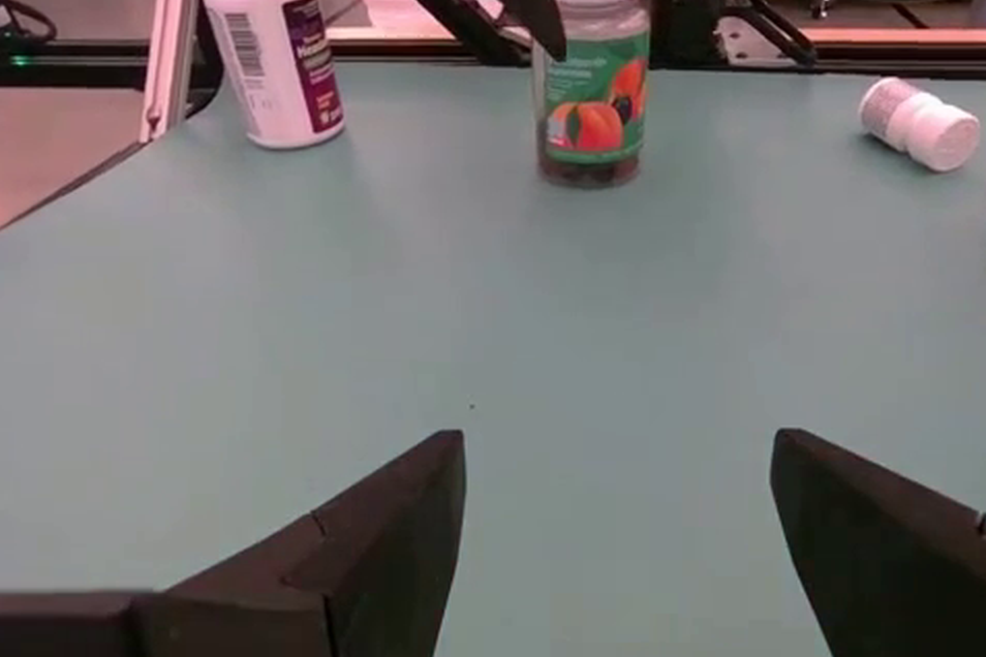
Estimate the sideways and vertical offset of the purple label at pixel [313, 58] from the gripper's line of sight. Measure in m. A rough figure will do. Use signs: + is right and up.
-0.16, 0.08

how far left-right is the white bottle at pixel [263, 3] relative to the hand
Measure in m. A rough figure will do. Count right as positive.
-0.18

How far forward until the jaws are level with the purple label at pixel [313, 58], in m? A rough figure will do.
0.35

